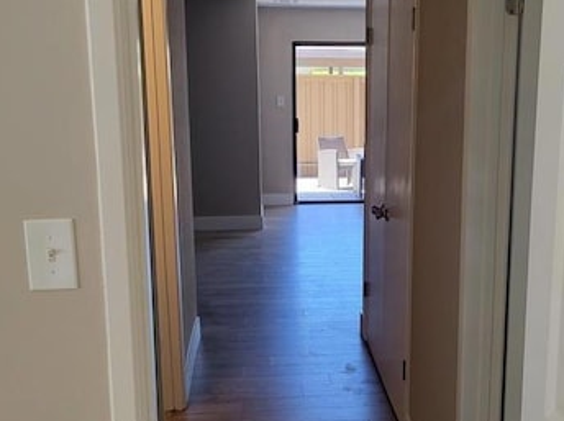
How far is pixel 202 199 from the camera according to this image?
333 inches

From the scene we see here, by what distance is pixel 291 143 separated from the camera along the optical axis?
9.92m

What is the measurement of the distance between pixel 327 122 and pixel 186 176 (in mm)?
9960

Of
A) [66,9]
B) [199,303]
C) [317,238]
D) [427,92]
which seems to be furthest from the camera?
[317,238]

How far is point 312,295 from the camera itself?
586 centimetres

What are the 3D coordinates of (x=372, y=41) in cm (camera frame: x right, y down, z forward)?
(49, -90, 433)

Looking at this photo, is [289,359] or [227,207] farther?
[227,207]

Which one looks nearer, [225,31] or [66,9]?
[66,9]

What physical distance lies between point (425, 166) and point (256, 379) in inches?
67.8

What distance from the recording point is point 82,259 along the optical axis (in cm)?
135

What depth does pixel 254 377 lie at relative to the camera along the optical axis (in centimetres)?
421

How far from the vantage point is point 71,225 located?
1.34m

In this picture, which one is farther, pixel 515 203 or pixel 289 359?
pixel 289 359

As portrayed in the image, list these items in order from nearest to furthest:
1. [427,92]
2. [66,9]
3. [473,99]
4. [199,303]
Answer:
[66,9] < [473,99] < [427,92] < [199,303]

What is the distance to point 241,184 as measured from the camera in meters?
8.49

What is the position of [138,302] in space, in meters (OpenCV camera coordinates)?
(-0.25, 0.16, 1.38)

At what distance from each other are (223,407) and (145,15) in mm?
1825

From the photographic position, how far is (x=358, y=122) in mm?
14105

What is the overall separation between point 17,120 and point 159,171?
7.38 feet

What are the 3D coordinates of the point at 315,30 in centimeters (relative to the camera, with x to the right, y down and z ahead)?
(42, -215, 974)

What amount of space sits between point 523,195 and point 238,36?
6307 millimetres

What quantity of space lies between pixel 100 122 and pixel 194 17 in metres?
7.18

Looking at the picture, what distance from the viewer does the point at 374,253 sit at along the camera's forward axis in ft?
14.2
